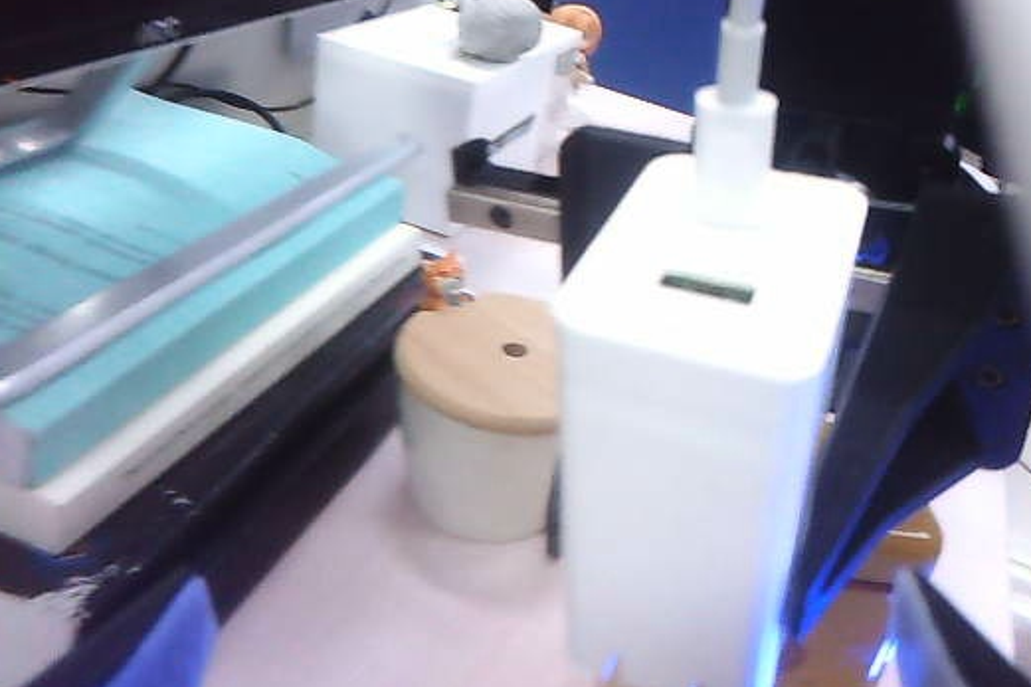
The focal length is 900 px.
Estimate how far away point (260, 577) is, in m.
0.371
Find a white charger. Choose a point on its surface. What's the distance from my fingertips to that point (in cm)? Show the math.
Where the fingertips would meet: at (546, 584), depth ≈ 9.5 cm
White charger: at (709, 442), depth ≈ 10.2 cm
Ahead = object depth - fingertip depth = 10.2 - 9.5 = 0.7 cm
Right of the fingertips ≈ 1.8 cm
Down from the fingertips ≈ -1.3 cm
Distance = sqrt(ahead^2 + right^2 + down^2) = sqrt(0.7^2 + 1.8^2 + (-1.3)^2) = 2.3 cm
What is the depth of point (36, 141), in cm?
44.4
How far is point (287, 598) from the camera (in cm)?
36.7
